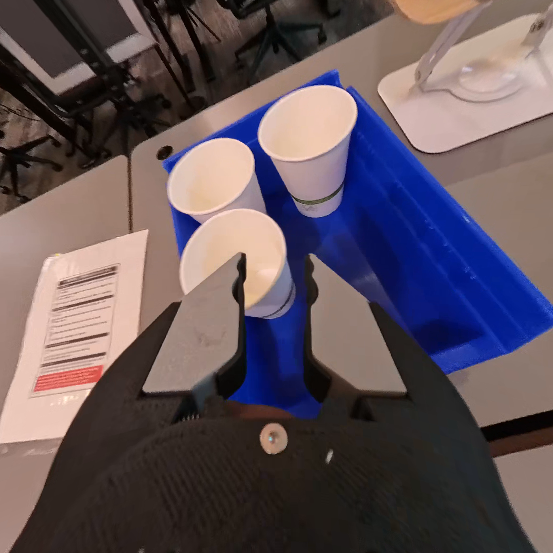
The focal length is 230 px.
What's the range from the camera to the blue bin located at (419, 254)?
21.4 centimetres

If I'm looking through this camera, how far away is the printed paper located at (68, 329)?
35.0 centimetres

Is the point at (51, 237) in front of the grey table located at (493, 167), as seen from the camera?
no

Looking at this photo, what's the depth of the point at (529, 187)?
24.5 centimetres

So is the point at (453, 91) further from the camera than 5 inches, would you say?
yes

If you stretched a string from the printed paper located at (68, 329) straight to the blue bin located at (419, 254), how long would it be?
47.5 centimetres

